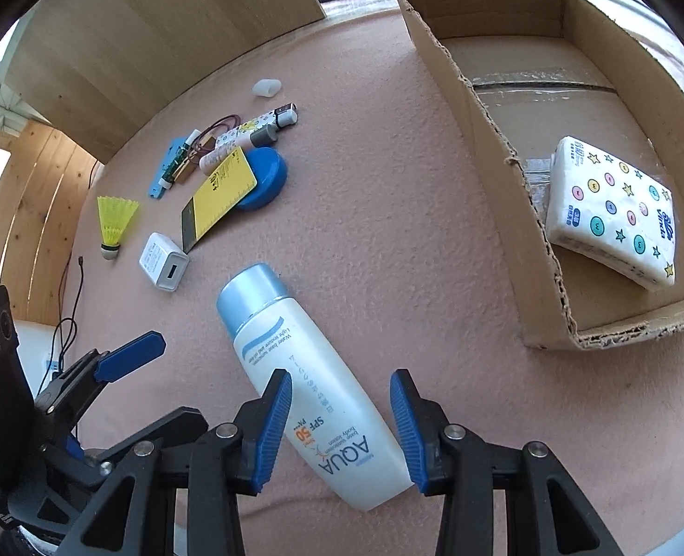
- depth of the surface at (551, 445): 9.6cm.
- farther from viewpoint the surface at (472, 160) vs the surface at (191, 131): The surface at (191, 131).
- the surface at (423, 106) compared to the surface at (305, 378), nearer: The surface at (305, 378).
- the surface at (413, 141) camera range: 16.3cm.
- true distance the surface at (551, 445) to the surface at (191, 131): 42.9cm.
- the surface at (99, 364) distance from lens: 13.2cm.
